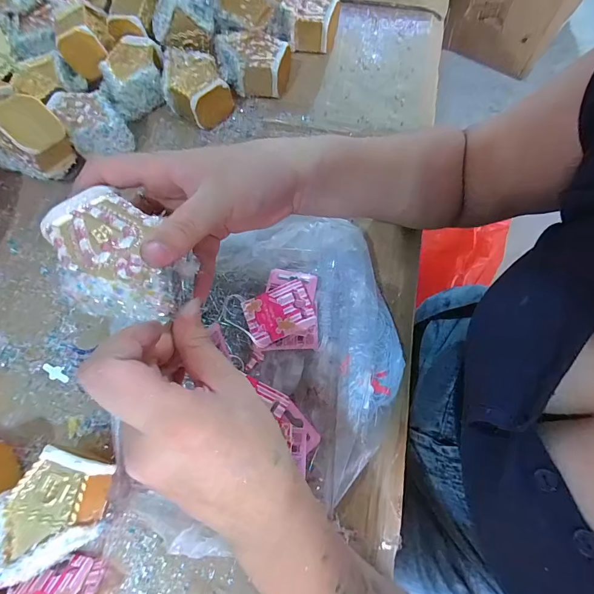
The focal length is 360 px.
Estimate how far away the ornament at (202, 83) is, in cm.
41.1
